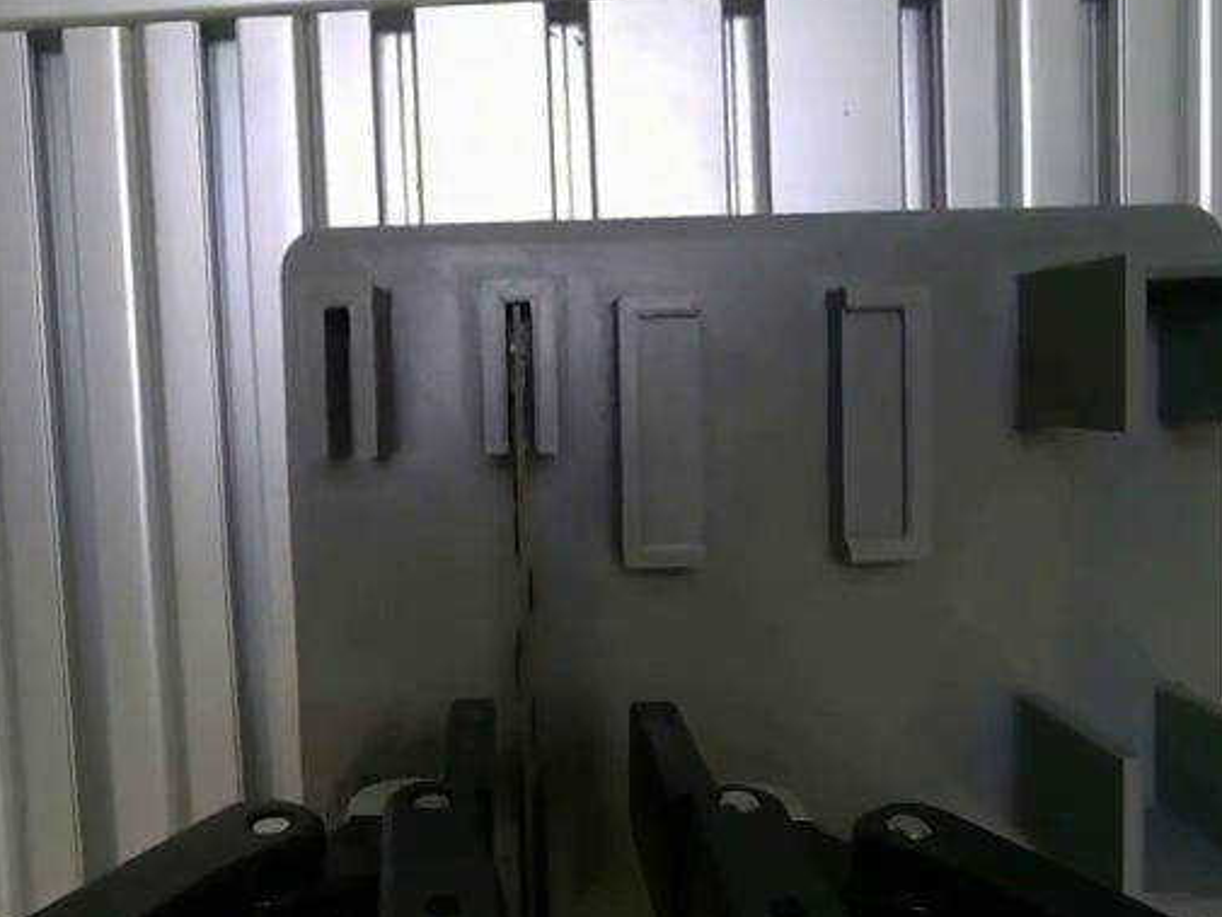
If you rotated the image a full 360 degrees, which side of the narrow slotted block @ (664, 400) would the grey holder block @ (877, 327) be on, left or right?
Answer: right
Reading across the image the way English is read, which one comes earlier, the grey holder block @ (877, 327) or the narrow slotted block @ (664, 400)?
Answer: the narrow slotted block
